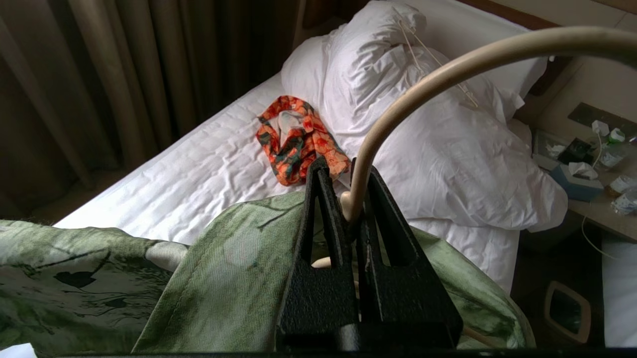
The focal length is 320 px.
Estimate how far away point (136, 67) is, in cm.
157.6
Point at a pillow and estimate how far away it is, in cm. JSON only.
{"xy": [423, 139], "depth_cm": 97.4}
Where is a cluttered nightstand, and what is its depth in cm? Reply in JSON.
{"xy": [597, 199], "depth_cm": 141.1}
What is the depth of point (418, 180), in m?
0.988
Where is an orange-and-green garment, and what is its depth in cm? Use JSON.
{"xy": [298, 144], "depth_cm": 106.0}
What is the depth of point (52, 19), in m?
1.292
